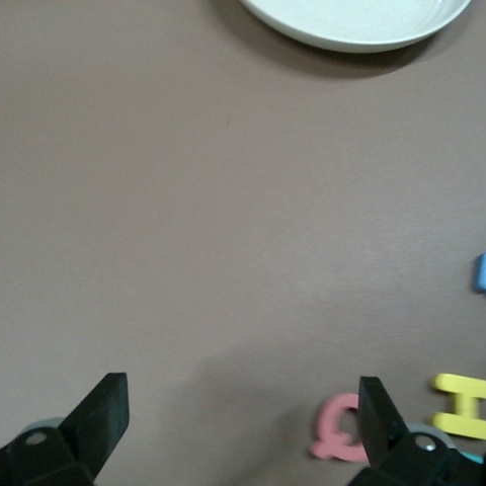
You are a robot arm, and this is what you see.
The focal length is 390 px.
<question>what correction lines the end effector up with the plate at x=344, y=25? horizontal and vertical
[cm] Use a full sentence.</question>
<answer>Aiming the tool tip at the plate at x=344, y=25 without moving forward requires 6.6 cm to the right and 21.3 cm up.</answer>
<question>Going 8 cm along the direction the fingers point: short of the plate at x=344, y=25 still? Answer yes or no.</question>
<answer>yes</answer>
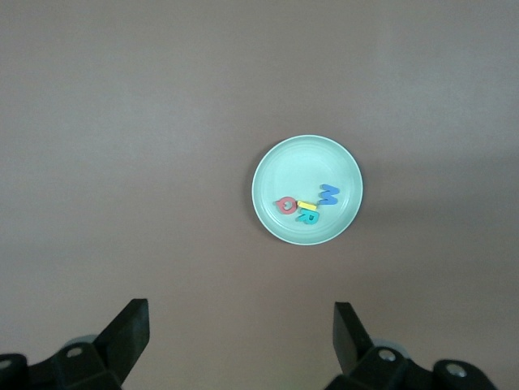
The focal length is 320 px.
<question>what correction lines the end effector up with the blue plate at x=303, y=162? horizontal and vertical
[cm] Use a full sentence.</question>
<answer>Aiming the tool tip at the blue plate at x=303, y=162 without moving forward requires 8.6 cm to the right and 9.1 cm up.</answer>
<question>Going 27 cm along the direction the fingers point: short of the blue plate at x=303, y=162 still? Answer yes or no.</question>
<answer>yes</answer>
